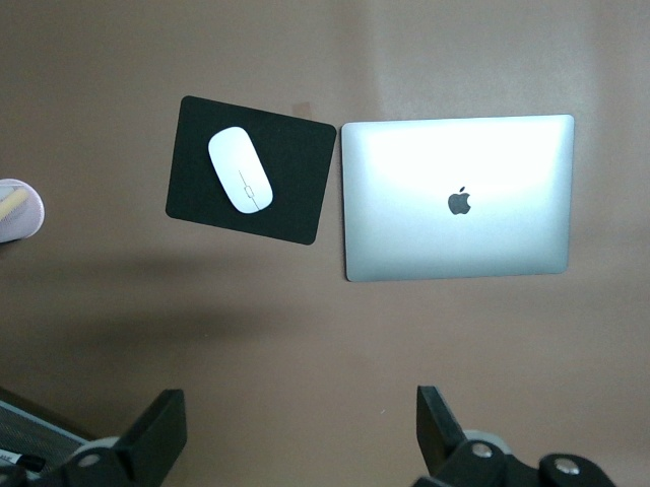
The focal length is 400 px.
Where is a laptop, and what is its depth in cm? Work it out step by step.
Pixel: (459, 197)
Opposite edges: (344, 202), (569, 194)
Size in the image = sqrt((569 - 344)^2 + (202 - 194)^2) = 225 px
True size: about 30.2 cm
Distance from the camera = focal length * true size / size in the image = 400 * 30.2 / 225 = 53.7 cm
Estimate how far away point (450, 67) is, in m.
0.503
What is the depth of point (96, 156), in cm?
52.0
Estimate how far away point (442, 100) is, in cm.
51.0
